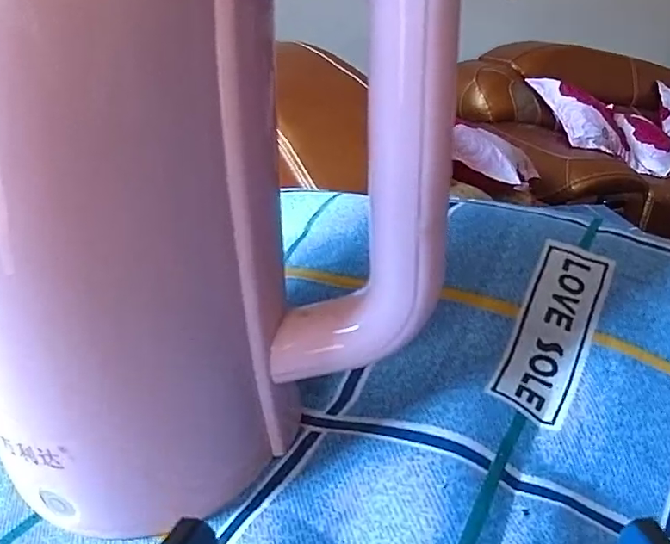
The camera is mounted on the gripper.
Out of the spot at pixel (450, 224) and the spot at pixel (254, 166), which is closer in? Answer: spot at pixel (254, 166)
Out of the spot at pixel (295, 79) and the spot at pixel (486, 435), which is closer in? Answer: spot at pixel (486, 435)
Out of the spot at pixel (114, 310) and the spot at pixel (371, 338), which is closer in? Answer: spot at pixel (114, 310)
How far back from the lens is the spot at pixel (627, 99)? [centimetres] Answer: 237.1
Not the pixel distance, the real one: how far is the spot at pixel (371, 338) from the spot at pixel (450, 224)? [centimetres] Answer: 12.7
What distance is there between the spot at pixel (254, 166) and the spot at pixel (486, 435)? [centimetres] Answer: 13.2
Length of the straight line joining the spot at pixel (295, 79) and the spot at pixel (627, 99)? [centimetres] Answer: 215.9
